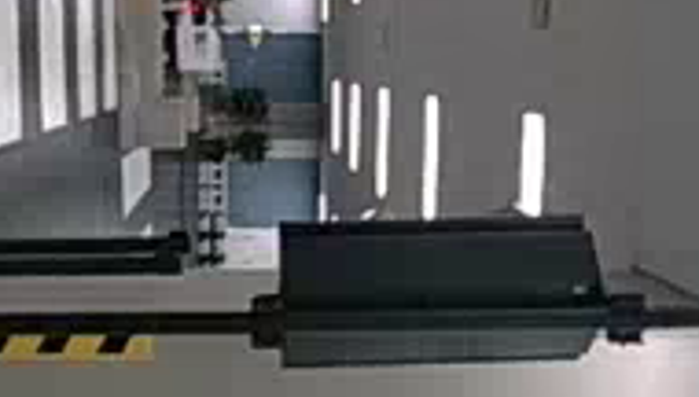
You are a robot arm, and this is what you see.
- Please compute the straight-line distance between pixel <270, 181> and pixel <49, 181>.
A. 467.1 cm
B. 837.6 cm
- B
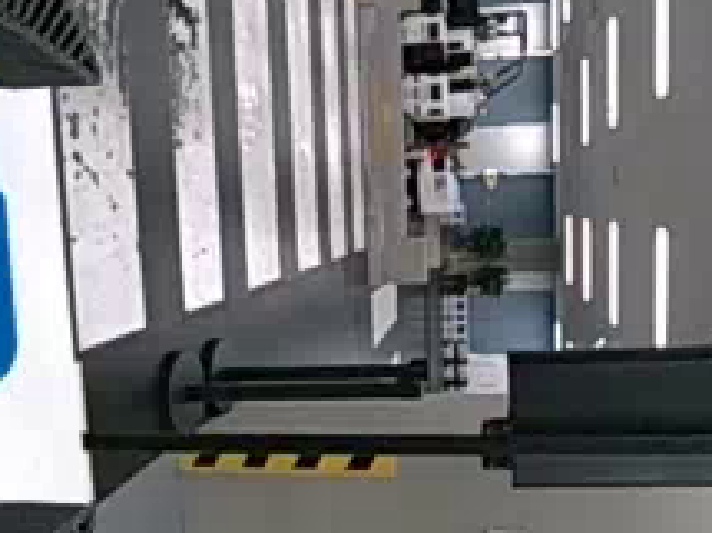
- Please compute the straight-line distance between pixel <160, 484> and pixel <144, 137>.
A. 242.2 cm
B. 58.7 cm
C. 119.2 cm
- C
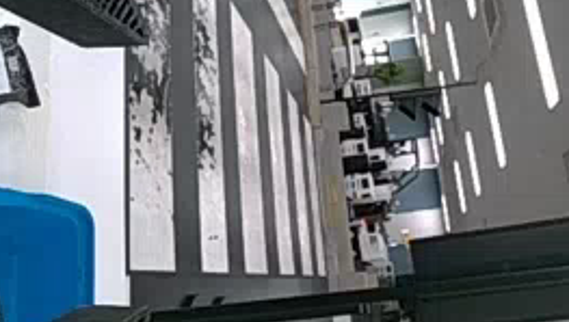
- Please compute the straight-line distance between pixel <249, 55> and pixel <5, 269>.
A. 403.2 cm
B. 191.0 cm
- A
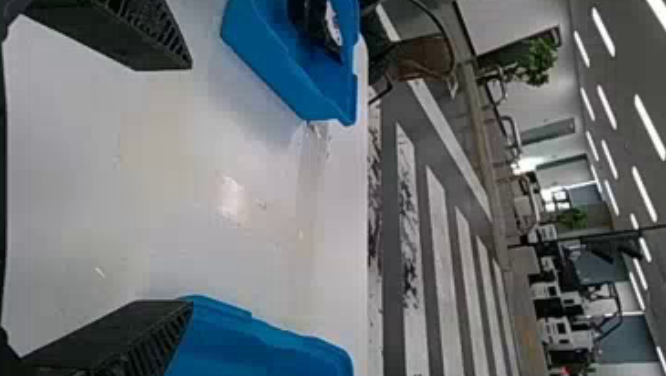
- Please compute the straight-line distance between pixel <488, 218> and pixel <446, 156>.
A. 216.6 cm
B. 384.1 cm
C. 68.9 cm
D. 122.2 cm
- A
